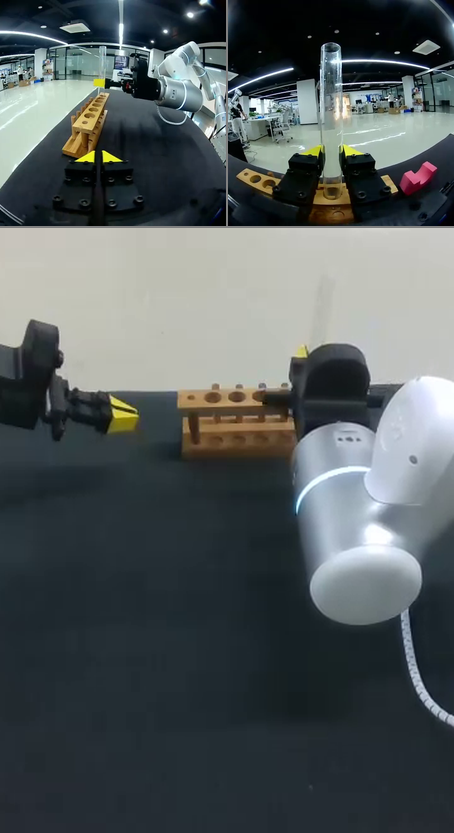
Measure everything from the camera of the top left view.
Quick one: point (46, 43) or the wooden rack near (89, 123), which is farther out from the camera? Point (46, 43).
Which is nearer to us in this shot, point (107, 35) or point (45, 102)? Point (45, 102).
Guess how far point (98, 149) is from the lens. 23.1 centimetres.
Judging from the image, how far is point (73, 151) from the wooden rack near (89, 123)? 8.0 centimetres.
